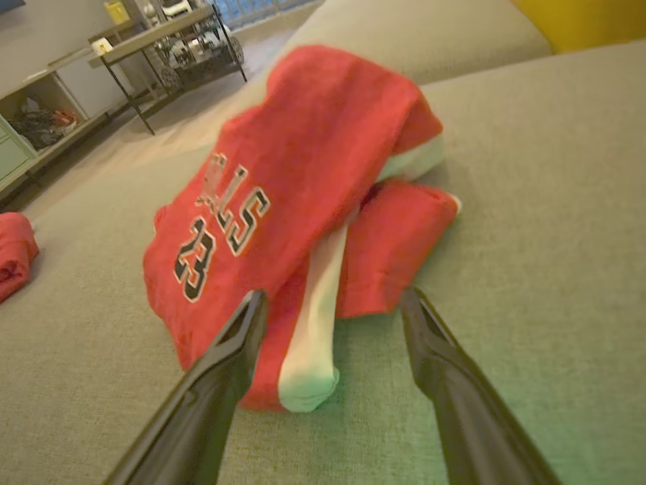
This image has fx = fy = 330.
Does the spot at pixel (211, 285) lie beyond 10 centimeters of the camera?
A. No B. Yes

B

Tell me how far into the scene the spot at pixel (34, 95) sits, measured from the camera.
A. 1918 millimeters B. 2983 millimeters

A

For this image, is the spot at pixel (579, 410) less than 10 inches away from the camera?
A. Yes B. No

A

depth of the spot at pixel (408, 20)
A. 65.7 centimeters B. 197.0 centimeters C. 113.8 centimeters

A

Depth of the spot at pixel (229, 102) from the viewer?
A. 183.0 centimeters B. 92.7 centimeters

A

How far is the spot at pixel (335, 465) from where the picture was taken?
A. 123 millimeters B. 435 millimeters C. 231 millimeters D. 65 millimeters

A

